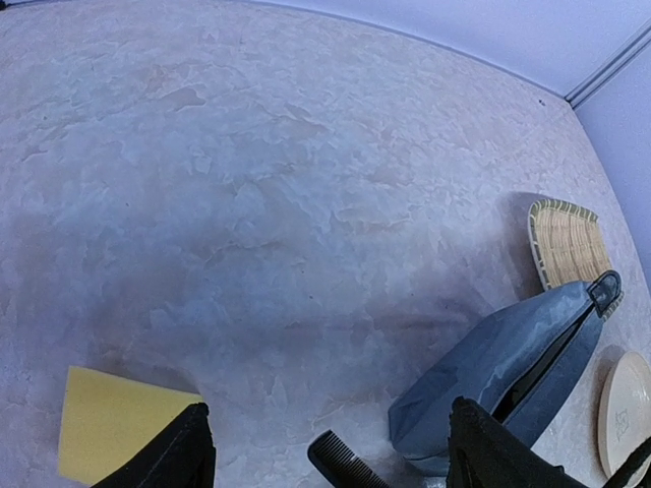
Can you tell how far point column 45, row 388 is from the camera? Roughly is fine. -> 18 cm.
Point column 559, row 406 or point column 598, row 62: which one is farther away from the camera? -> Point column 598, row 62.
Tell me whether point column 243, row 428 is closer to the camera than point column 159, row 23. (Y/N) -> Y.
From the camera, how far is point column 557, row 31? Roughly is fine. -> 50 cm.
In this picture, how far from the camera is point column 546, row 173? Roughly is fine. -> 47 cm.
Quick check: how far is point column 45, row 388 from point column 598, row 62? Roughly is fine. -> 103 cm.
